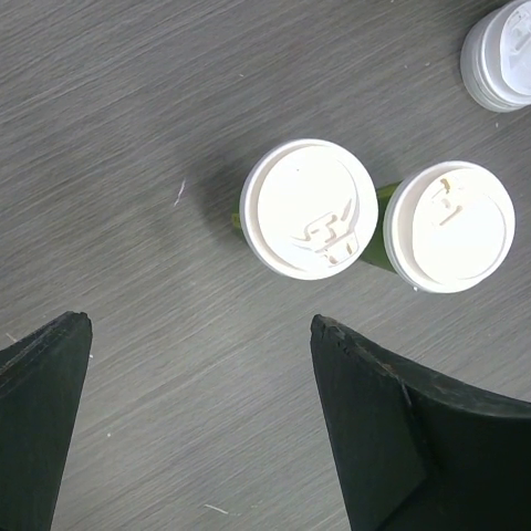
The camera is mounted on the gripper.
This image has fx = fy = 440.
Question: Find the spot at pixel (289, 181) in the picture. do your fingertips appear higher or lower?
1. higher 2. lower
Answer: 2

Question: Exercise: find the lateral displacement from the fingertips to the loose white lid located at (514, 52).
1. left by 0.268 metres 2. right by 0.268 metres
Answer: 2

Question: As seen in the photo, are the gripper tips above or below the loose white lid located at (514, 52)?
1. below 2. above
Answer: 1

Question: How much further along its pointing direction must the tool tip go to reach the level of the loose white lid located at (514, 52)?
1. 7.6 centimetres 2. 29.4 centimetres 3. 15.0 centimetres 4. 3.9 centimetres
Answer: 2

